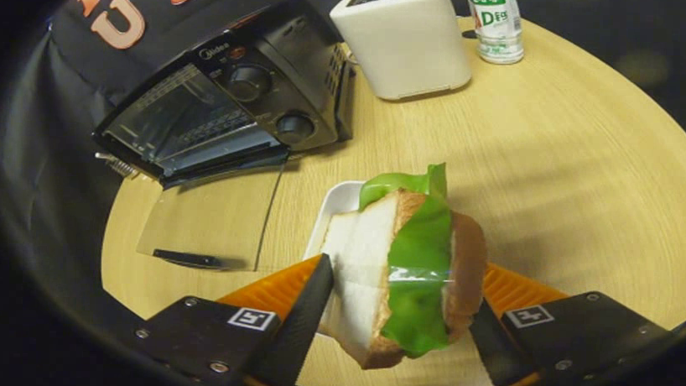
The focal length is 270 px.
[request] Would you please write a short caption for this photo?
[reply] A two-fingered gripper holds a sandwich-like stack of bread and green leaf above a table.
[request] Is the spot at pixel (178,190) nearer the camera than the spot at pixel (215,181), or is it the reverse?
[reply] The spot at pixel (215,181).
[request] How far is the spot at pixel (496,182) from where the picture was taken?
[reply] 0.201 metres.
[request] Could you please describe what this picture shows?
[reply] Seen from a wrist or hand-held camera, a gripper with orange and black fingers holds bread with a green leaf-like piece over a light wooden table, with an open black oven, a white appliance and a white and green can farther back.
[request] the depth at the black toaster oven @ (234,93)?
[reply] 0.205 metres.
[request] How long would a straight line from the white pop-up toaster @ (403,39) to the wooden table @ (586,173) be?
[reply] 0.226 metres.
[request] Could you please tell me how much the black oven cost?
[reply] I can't tell from the photo how much the oven cost.
